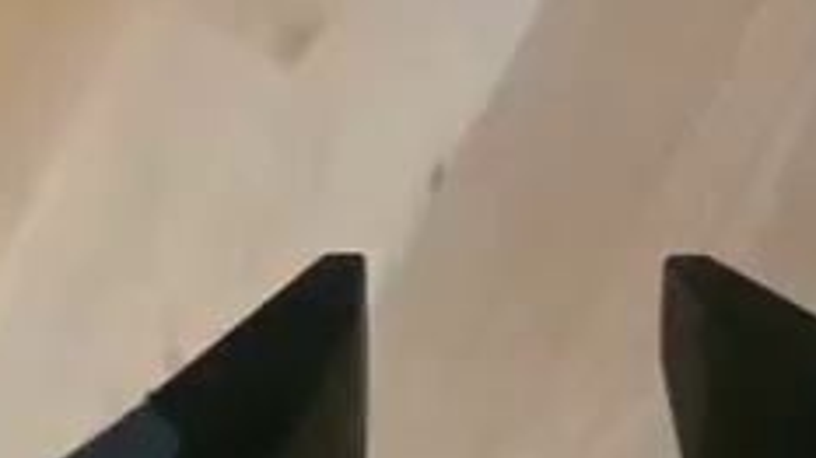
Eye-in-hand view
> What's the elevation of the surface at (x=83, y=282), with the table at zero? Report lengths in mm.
It's 0 mm up.
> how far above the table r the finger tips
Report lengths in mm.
I'd estimate 177 mm.
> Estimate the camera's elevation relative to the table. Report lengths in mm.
It's 287 mm up.
